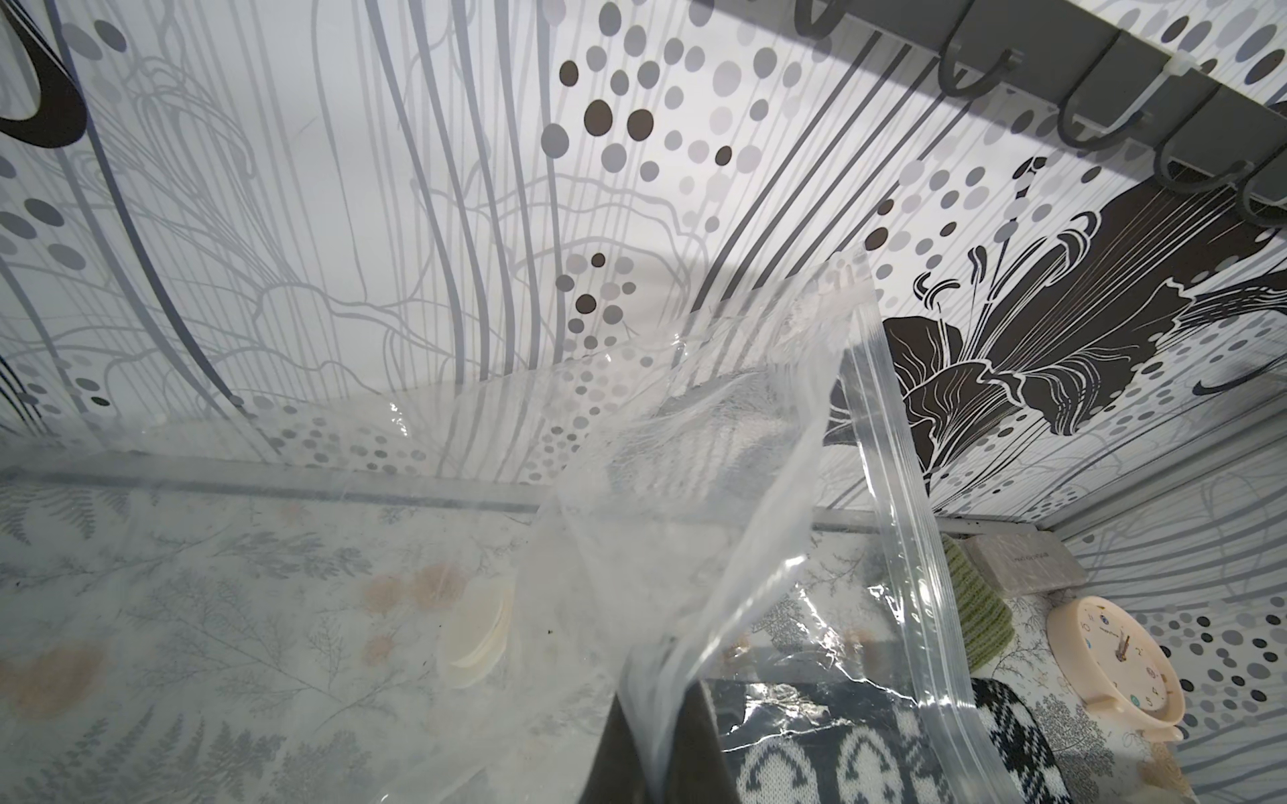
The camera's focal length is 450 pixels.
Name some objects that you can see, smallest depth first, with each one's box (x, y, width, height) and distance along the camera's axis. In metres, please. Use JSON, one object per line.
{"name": "green sponge", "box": [942, 537, 72, 136], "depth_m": 0.454}
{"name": "gray rectangular box", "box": [961, 532, 126, 66], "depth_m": 0.543}

